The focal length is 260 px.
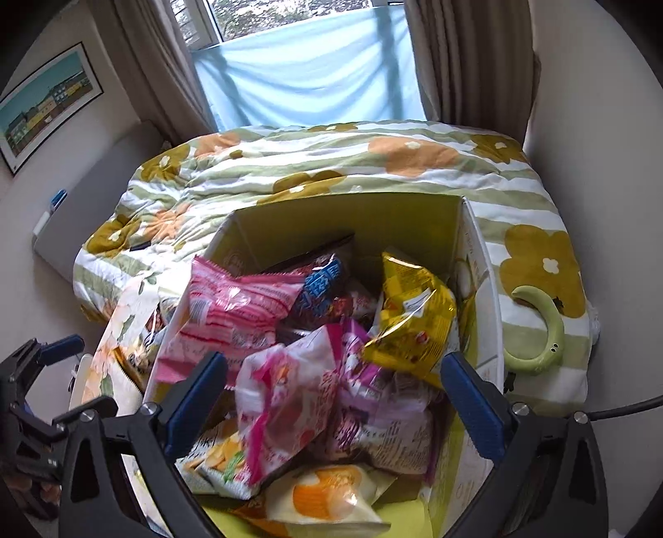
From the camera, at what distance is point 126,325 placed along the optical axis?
39.2 centimetres

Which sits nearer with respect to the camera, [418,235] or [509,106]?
[418,235]

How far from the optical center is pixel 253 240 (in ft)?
0.98

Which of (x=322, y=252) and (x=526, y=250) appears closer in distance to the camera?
(x=322, y=252)

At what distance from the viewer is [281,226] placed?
11.09 inches

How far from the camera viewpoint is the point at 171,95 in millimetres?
948

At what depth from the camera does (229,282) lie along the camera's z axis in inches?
8.18

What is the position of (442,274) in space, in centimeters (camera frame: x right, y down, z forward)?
(12.6, -0.8, 26.9)

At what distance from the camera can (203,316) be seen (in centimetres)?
18.2

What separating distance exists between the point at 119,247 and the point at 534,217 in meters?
1.54

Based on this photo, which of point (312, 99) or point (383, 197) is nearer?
point (383, 197)

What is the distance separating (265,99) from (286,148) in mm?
604

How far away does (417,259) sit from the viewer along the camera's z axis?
270 millimetres

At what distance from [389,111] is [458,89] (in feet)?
1.44

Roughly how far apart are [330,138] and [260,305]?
3.011 ft

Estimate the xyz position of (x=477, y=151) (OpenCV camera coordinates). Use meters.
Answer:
(0.539, -0.479, 0.730)

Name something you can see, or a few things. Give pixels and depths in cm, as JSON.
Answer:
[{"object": "light-blue sheet", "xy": [311, 70], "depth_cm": 101.0}]

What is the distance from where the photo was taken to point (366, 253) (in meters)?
0.28
